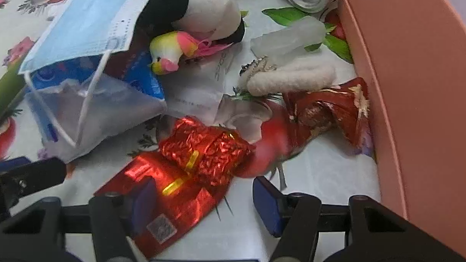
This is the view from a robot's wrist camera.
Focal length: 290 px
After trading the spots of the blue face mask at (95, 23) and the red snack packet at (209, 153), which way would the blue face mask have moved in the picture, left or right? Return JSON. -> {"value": "right"}
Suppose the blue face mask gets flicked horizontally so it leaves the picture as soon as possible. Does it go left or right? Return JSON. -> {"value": "left"}
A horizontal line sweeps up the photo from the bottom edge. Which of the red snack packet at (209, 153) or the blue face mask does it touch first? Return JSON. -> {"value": "the red snack packet"}
